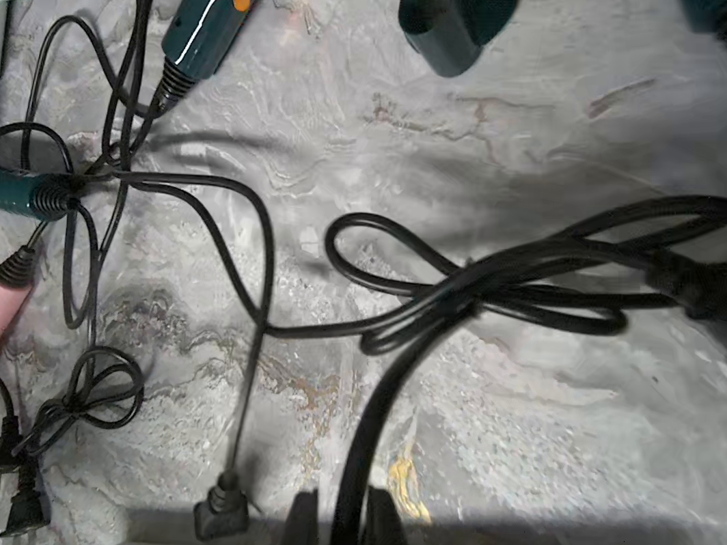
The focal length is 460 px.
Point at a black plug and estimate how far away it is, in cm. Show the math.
Location: (223, 512)
Opposite edges: (194, 510), (247, 498)
Apparent span = √((247 − 194)² + (510 − 498)²) = 54 px
Actual span ≈ 3.1 cm
Distance from the camera = focal length × actual span ÷ apparent span = 460 × 3.1 ÷ 54 = 26.4 cm
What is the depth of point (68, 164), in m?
0.347
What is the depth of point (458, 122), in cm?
20.7
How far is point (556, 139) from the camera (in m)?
0.185
